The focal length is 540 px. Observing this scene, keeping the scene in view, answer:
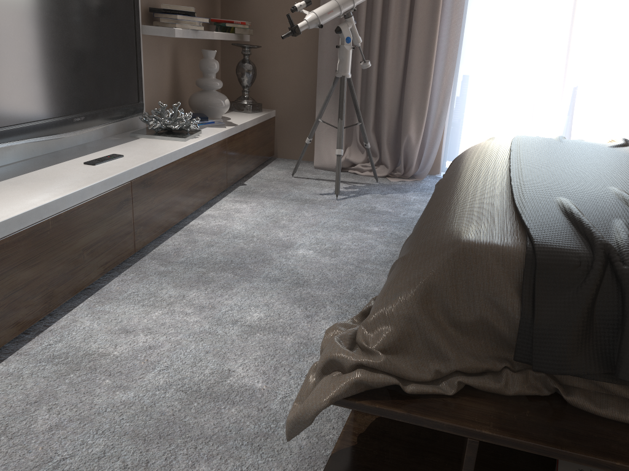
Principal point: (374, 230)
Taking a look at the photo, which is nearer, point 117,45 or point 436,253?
point 436,253

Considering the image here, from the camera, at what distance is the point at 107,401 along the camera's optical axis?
142 centimetres

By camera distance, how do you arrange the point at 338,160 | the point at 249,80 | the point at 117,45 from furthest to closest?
the point at 249,80, the point at 338,160, the point at 117,45

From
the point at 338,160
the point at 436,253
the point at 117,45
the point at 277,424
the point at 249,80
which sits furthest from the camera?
the point at 249,80

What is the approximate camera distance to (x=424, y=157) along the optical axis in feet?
13.7

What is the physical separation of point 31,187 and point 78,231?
8.0 inches

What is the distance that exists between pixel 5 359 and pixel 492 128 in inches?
137

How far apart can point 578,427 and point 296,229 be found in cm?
197

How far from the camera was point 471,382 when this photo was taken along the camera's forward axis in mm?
1132

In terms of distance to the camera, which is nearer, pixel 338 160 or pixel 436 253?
pixel 436 253

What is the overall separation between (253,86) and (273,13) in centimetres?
57

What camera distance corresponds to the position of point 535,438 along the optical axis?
1037mm

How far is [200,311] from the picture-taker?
1914mm

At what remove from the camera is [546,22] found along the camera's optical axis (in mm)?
3891

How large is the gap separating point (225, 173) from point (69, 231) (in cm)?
153

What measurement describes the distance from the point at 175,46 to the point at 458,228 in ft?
9.38

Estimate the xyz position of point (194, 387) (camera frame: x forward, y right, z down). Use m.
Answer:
(1.51, -0.50, 0.44)

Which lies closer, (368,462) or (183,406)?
(368,462)

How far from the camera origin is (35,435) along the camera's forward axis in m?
1.28

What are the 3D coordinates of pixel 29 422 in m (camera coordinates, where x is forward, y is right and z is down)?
(1.32, -0.84, 0.47)

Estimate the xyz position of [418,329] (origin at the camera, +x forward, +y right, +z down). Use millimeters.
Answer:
(1150, 95, 212)

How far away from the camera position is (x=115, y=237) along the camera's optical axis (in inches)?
83.8

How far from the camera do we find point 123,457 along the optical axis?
1.24m
